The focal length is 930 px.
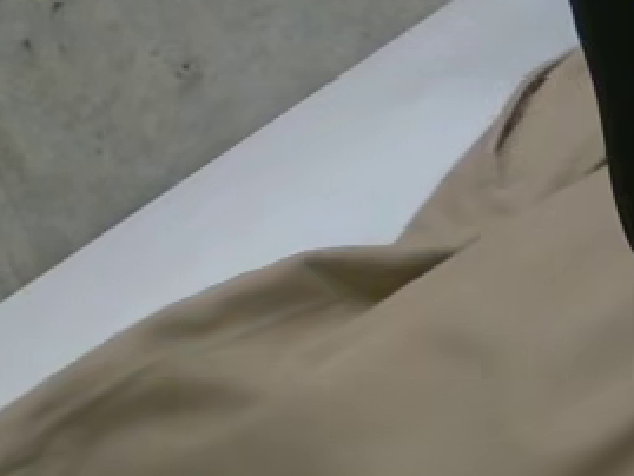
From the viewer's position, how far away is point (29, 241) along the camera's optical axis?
667mm

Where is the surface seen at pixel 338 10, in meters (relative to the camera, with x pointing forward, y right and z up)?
(0.838, 0.018, 0.205)

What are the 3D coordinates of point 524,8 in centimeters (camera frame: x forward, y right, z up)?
(74.9, 16.1, 18.1)

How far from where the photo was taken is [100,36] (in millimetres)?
695

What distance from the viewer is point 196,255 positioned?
1.808 feet

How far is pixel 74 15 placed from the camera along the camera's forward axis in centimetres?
68.1

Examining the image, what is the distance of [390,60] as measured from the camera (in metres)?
0.802

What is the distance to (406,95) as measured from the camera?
67.1cm

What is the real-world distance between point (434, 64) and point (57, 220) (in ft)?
1.012

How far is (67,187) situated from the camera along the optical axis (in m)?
0.684

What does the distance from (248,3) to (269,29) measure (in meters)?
0.030

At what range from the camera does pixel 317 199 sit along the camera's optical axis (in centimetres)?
54.6

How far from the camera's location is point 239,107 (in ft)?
2.551

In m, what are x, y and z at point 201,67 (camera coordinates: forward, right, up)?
(0.753, -0.095, 0.141)

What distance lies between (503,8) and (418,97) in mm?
182

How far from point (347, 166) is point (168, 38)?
234mm
